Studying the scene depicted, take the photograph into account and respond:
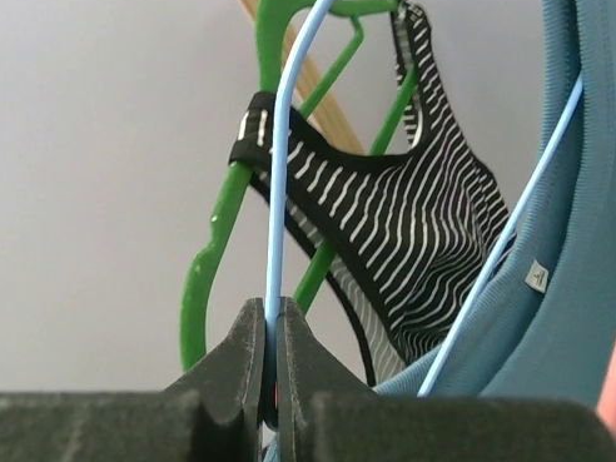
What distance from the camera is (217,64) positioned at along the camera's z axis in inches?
18.28

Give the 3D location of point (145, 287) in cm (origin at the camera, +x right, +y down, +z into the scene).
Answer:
(-18.4, 6.4, 54.5)

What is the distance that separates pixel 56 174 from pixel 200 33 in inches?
7.66

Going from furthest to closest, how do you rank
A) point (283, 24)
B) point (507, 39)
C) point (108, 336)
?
point (108, 336) → point (507, 39) → point (283, 24)

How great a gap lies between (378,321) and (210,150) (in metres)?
0.287

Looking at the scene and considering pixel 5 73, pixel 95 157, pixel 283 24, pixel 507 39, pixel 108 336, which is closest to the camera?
pixel 283 24

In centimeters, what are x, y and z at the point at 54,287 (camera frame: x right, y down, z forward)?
(-27.5, 6.1, 51.4)

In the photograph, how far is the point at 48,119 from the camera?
0.444 m

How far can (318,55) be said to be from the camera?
1.359 feet

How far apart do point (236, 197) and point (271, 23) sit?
0.106 metres

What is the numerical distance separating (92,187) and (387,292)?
335 mm

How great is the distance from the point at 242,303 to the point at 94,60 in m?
0.308

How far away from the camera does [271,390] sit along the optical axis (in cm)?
9.6

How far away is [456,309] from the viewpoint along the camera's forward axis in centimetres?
35.5

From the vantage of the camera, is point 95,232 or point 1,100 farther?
point 95,232

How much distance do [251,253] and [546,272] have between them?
39.0cm

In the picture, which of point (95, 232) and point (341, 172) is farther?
point (95, 232)

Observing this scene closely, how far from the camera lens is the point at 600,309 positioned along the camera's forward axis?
0.218 metres

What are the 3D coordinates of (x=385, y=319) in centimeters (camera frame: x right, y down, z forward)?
(4.5, 5.2, 29.0)

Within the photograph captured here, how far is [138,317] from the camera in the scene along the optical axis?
55.9 cm

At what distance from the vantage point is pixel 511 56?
52.5 centimetres

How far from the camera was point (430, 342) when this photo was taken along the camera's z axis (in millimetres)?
329
